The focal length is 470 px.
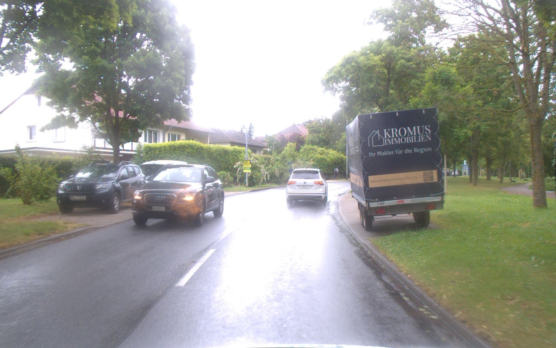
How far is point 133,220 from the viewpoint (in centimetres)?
1367

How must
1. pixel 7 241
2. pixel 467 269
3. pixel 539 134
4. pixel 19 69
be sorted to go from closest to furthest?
pixel 467 269
pixel 7 241
pixel 539 134
pixel 19 69

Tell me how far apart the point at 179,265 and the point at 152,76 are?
14.7m

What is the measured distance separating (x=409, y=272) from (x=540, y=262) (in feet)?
6.29

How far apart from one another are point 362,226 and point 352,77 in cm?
1874

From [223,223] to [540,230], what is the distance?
8174 millimetres

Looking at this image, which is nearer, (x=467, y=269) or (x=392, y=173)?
(x=467, y=269)

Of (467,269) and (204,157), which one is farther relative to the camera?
(204,157)

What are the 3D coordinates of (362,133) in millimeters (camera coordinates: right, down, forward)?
(1862, -830, 10850)

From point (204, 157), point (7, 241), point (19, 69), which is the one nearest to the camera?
point (7, 241)

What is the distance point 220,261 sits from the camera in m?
7.98

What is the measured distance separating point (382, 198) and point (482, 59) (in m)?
7.56

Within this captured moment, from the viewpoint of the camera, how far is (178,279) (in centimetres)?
648

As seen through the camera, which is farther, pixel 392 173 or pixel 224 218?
pixel 224 218

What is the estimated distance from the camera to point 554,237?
8.65 m

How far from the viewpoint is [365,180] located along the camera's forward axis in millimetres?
11127

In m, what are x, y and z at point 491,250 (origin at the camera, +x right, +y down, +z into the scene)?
(3.52, 1.28, 7.88)

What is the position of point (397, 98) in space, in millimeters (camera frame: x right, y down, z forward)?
(8742, -5270, 35680)

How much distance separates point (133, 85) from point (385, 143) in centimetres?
1562

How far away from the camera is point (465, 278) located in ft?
20.9

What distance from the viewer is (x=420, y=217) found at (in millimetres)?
12722

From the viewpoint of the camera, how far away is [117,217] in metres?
14.2

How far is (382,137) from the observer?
35.8 ft
